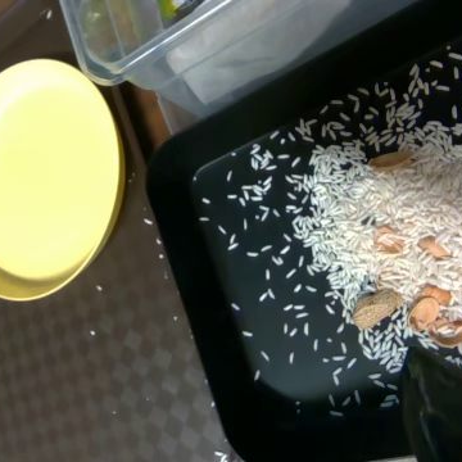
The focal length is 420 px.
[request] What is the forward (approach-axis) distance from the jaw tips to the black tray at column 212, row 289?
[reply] 14.6 centimeters
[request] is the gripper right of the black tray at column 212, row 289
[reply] no
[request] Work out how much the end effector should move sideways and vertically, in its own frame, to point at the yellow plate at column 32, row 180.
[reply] 12.6 centimeters to the left and 3.1 centimeters down
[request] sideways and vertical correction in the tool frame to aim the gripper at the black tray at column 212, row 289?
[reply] 1.4 centimeters to the right and 6.9 centimeters down
